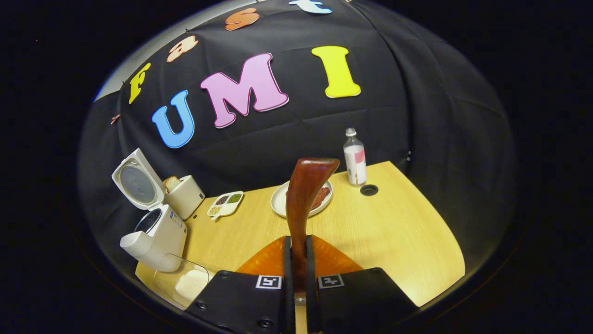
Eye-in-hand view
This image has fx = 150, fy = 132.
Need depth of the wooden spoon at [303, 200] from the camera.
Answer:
94 millimetres.
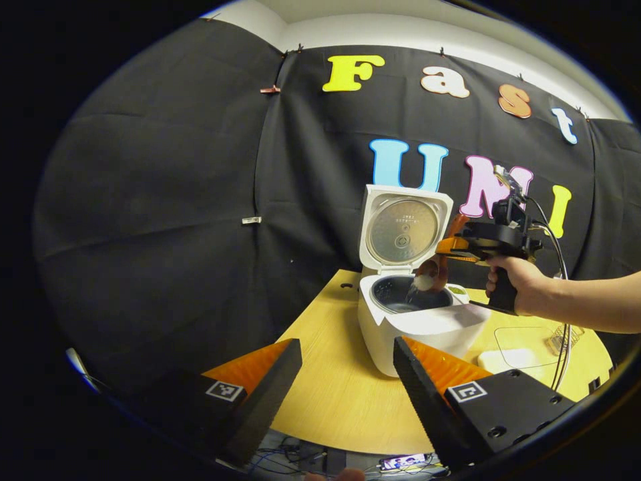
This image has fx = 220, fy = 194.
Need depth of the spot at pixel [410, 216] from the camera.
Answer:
488 millimetres.
